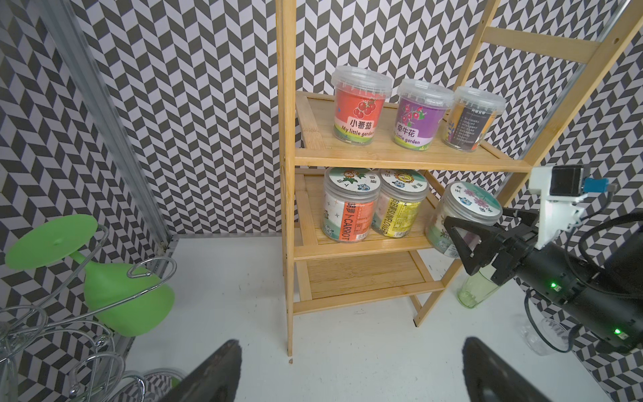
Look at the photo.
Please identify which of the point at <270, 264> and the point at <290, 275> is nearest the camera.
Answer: The point at <290, 275>.
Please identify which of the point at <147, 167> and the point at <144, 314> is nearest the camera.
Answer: The point at <144, 314>.
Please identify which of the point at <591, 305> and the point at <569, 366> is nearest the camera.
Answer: The point at <591, 305>.
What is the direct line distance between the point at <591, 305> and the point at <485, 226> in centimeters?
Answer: Approximately 11.7cm.
